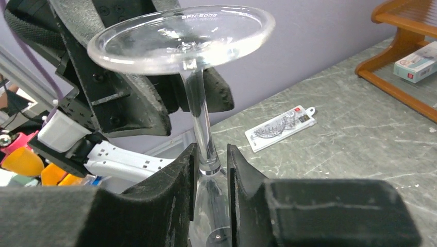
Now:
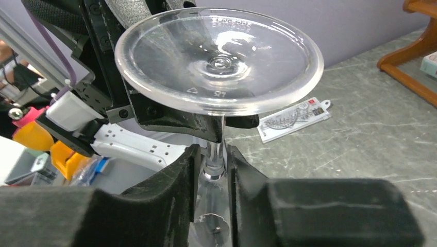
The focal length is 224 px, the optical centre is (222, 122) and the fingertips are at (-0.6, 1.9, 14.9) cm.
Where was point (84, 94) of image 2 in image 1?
[69, 109]
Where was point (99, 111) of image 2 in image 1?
[85, 125]
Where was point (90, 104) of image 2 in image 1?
[75, 118]
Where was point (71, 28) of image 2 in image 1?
[55, 45]
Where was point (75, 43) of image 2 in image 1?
[59, 60]
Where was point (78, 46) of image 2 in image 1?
[61, 63]
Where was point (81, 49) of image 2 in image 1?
[65, 65]
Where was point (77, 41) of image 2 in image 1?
[61, 59]
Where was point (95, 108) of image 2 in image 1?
[80, 123]
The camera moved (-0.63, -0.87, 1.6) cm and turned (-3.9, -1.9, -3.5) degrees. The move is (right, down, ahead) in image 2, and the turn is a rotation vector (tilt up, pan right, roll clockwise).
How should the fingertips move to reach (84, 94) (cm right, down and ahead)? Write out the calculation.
Match in image 1: (69, 109)
Lens distortion: small
With the camera's turn undone = (69, 109) rotated by (3.9, 1.9, 3.5) degrees = (80, 85)
Parallax in y = 85 - 94 = -9 px, too small to triangulate
Depth by eye ≈ 27.2 cm
Right of the camera = (x - centre x) · depth / focal length = (84 - 222) · 27.2 / 224 = -16.8 cm
Down from the camera = (y - centre y) · depth / focal length = (94 - 122) · 27.2 / 224 = -3.4 cm
From the fingertips = (right, down, depth) - fingertips = (-16.8, -3.4, 27.2) - (-0.6, 1.9, 14.9) = (-16.2, -5.3, 12.3) cm
Would closing now pinch that exact spot? no
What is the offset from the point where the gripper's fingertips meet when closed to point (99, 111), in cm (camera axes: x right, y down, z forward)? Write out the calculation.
Match in image 1: (85, 125)
Lens distortion: small
With the camera's turn undone = (85, 125) rotated by (3.9, 1.9, 3.5) degrees = (95, 102)
Parallax in y = 102 - 111 = -9 px, too small to triangulate
Depth by eye ≈ 28.7 cm
Right of the camera = (x - centre x) · depth / focal length = (99 - 222) · 28.7 / 224 = -15.8 cm
Down from the camera = (y - centre y) · depth / focal length = (111 - 122) · 28.7 / 224 = -1.4 cm
From the fingertips = (right, down, depth) - fingertips = (-15.8, -1.4, 28.7) - (-0.6, 1.9, 14.9) = (-15.2, -3.3, 13.8) cm
Would closing now pinch that exact spot? no
